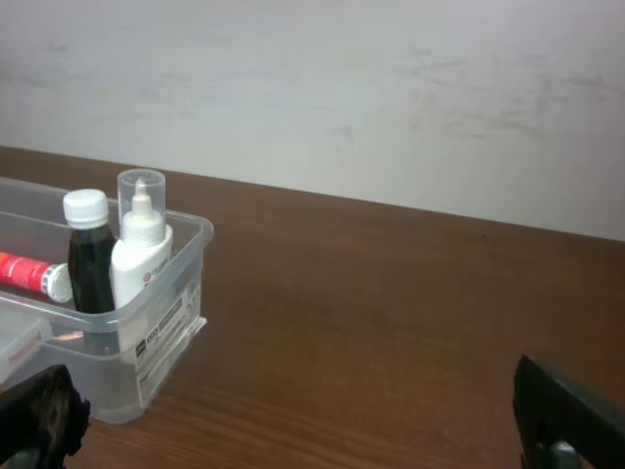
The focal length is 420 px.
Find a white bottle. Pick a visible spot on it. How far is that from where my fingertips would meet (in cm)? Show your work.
Where the fingertips would meet: pixel (276, 388), depth ≈ 9.5 cm
White bottle: pixel (141, 254), depth ≈ 28.2 cm
Ahead = object depth − fingertip depth = 28.2 − 9.5 = 18.7 cm
Right of the fingertips ≈ -9.1 cm
Down from the fingertips ≈ -2.0 cm
Straight-line distance = √(ahead² + right² + down²) = √(18.7² + (-9.1)² + (-2.0)²) = 20.9 cm
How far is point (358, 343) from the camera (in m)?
0.360
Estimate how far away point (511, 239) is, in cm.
54.6
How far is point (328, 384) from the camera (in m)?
0.319
